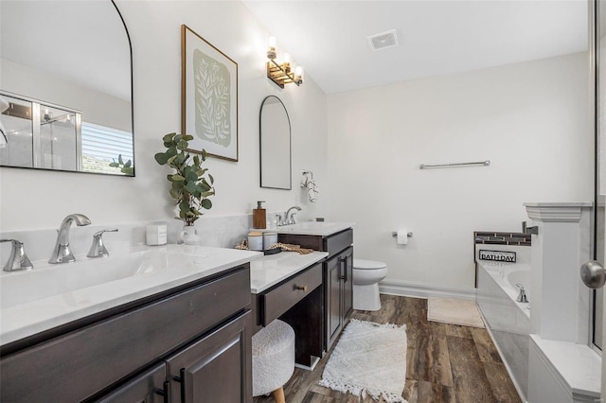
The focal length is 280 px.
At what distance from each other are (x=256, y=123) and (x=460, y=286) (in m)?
2.62

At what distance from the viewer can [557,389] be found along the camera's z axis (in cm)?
107

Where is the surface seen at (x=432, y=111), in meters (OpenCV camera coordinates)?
(1.40, -0.98, 2.99)

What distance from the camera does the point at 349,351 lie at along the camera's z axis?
1.91 meters

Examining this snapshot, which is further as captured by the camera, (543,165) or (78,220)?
(543,165)

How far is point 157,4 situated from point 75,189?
3.10 feet

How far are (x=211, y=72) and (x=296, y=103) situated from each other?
123cm

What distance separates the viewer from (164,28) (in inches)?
51.9

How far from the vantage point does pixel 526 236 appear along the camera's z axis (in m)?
2.57

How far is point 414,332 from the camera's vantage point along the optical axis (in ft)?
7.23

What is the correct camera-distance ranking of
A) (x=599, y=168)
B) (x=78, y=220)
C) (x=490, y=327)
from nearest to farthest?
1. (x=78, y=220)
2. (x=599, y=168)
3. (x=490, y=327)

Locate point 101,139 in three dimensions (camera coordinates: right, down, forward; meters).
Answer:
(-0.77, -0.24, 1.05)

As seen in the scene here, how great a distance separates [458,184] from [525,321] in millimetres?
1725

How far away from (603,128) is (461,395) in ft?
4.69

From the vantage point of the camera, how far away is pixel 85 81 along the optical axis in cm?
103

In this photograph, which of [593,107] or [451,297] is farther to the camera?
[451,297]

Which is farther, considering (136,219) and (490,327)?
(490,327)

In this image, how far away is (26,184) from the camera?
2.82 feet

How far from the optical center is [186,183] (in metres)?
1.26

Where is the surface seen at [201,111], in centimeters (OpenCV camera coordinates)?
(-56, -50, 151)

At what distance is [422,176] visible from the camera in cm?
302

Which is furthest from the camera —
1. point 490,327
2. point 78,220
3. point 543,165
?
point 543,165

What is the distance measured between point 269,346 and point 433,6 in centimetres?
240
